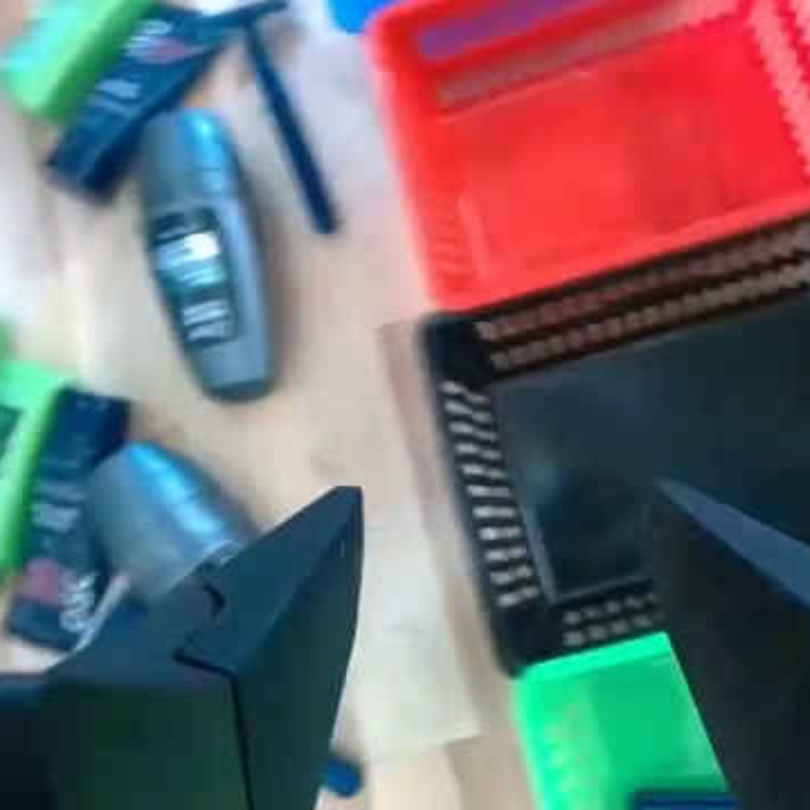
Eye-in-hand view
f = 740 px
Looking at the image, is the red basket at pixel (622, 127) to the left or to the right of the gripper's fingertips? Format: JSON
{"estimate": "right"}
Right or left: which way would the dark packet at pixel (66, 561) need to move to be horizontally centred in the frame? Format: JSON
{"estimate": "right"}
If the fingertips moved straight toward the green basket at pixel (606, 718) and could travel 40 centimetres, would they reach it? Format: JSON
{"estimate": true}
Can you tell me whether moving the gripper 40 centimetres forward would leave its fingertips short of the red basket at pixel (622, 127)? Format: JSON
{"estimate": false}
